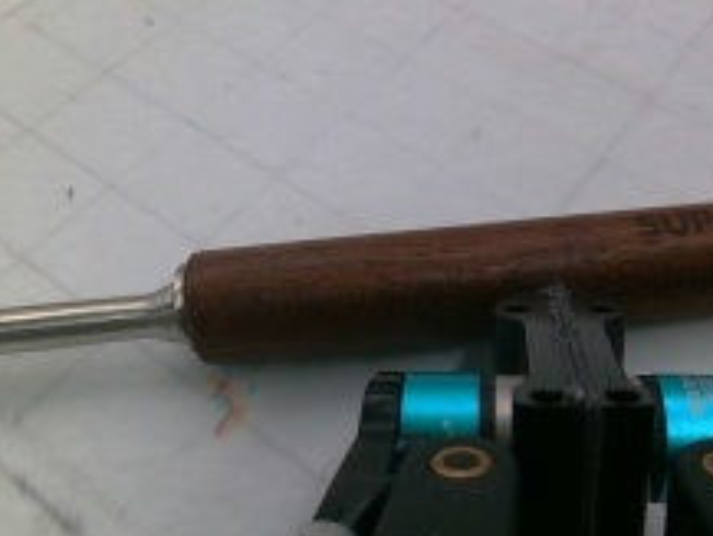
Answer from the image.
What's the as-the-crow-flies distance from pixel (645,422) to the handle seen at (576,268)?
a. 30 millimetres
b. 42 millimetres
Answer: a
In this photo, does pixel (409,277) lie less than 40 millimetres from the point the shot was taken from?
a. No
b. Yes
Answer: a
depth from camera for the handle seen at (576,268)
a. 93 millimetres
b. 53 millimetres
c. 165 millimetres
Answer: a
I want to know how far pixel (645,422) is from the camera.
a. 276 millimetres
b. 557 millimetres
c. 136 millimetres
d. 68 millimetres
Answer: d
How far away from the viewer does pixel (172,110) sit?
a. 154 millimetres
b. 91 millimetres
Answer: a
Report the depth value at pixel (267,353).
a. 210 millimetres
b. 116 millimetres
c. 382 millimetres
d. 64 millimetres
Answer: b
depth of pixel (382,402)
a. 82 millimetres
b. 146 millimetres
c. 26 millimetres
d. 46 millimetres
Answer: a
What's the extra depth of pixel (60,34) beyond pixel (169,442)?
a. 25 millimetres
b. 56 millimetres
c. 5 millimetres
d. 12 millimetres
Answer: b
